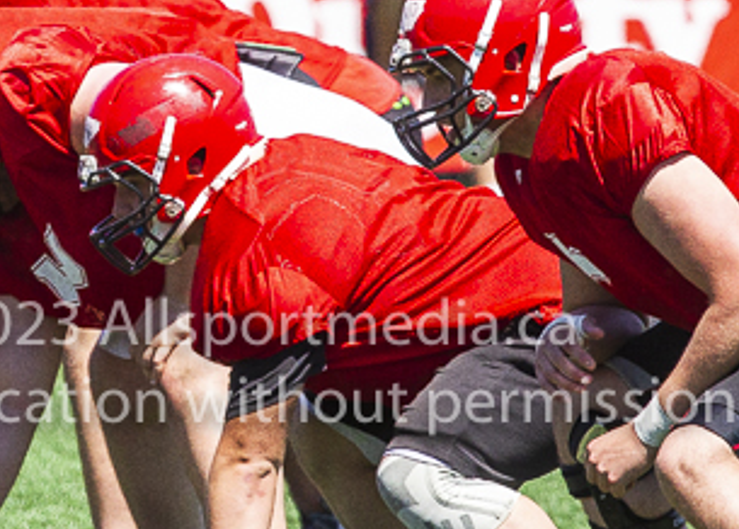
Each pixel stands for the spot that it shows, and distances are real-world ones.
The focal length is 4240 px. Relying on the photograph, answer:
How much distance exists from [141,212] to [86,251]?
0.69 m

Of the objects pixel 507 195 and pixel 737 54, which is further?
pixel 737 54

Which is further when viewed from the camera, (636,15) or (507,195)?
(636,15)

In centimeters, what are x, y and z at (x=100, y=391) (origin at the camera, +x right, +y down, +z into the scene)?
(-59, 28, 926)

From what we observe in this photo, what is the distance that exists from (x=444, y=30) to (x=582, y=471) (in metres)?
1.02

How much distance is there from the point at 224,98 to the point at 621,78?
119 cm

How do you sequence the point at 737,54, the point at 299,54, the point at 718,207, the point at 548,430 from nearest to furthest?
the point at 718,207 < the point at 548,430 < the point at 299,54 < the point at 737,54

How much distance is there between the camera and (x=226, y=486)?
7547 mm

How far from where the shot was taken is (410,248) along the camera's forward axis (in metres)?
7.73

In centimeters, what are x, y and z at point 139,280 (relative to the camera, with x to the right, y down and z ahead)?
(-46, 3, 846)

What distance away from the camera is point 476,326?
25.8ft

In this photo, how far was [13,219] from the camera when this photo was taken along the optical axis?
27.9 feet

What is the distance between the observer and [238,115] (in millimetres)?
7762

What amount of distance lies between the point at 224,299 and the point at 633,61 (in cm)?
96

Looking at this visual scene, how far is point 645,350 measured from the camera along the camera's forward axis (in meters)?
7.29

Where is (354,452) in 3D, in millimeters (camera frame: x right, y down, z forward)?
(-28, 369, 8325)

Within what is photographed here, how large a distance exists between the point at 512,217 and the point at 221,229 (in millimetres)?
698

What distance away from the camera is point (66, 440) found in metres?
14.2

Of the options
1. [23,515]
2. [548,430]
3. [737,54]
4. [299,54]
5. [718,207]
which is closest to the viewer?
[718,207]

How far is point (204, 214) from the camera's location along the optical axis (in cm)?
771

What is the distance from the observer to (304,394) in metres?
8.07

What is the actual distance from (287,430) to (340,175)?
613 mm

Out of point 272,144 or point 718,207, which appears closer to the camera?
point 718,207
